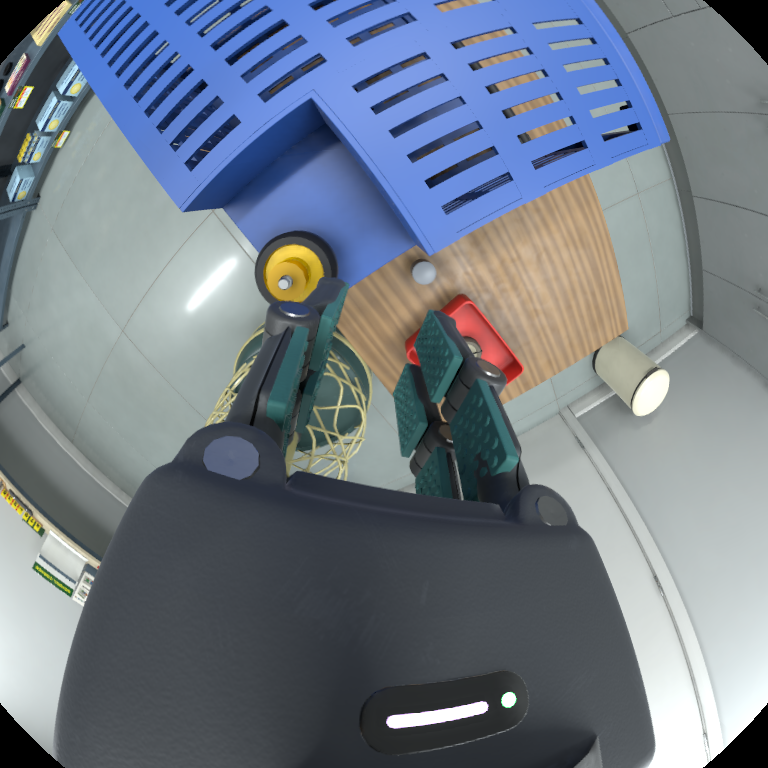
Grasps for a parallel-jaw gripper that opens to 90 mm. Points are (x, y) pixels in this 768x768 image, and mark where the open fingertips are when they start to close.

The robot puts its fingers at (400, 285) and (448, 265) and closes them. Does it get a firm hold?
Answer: Yes

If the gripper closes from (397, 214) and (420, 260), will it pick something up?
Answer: No

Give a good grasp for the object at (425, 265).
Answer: [[407, 280], [436, 259]]

